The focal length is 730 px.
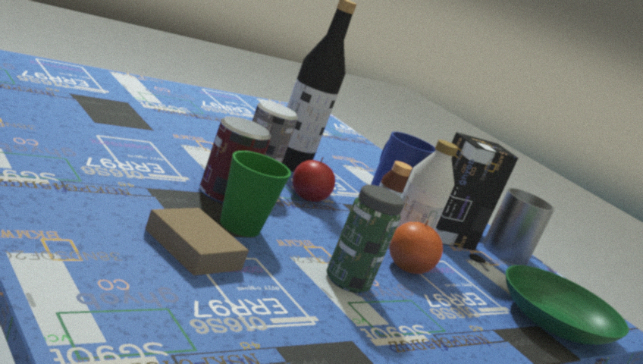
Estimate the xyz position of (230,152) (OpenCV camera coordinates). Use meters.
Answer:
(-0.125, -0.041, 0.997)

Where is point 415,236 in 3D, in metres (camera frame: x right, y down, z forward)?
(0.130, 0.074, 1.001)

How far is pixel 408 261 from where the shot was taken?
3.289 feet

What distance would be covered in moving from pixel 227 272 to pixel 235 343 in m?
0.14

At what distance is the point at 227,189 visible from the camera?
3.094 ft

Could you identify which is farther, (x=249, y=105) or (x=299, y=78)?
(x=249, y=105)

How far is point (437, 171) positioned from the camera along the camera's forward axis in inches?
41.38

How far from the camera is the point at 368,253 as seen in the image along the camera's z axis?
88.6cm

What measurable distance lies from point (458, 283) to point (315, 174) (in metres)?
0.27

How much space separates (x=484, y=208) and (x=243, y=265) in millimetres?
493

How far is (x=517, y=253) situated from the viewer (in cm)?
122.5

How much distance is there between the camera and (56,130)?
105.7 centimetres

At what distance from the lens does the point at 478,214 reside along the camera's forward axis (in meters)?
1.19

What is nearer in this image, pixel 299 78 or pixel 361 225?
pixel 361 225

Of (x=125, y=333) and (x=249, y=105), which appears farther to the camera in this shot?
(x=249, y=105)

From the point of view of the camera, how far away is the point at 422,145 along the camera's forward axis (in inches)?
52.92

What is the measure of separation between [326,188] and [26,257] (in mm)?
512
